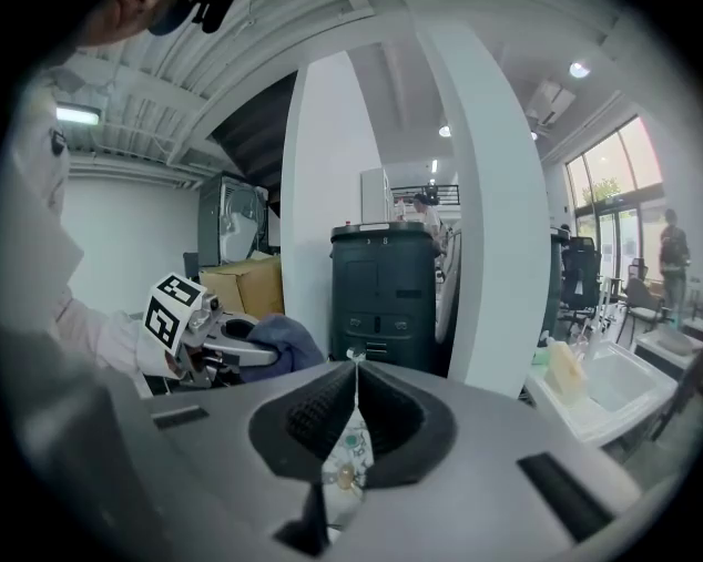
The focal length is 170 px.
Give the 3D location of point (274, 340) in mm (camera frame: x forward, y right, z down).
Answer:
(203, -101, 79)

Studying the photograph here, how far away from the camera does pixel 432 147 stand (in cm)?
337.3

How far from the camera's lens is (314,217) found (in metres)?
0.941

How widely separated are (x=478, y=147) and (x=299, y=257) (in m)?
0.848

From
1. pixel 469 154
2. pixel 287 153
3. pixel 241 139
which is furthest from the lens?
pixel 241 139

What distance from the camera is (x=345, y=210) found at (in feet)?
4.398

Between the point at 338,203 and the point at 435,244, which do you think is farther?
the point at 338,203

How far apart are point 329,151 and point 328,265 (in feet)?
2.798

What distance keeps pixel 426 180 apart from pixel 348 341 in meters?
5.457

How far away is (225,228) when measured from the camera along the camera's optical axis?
3.925 feet

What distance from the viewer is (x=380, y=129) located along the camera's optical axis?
3.074m

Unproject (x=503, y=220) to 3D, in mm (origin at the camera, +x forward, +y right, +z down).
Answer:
(314, 381, -152)

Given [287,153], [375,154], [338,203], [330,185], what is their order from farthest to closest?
[375,154] → [338,203] → [330,185] → [287,153]

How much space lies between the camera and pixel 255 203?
1.443 m

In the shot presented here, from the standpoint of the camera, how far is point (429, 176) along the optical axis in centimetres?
428.1

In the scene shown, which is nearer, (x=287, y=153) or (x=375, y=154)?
(x=287, y=153)

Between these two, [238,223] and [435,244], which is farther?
[238,223]

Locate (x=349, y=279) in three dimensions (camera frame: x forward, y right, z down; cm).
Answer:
(81.4, -0.8, -0.5)

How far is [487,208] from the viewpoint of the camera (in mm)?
328

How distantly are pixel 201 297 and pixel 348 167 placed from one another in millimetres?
1600

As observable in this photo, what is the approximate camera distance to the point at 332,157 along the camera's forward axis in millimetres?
1077

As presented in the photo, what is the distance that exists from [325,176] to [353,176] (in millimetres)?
591

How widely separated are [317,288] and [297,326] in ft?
2.673
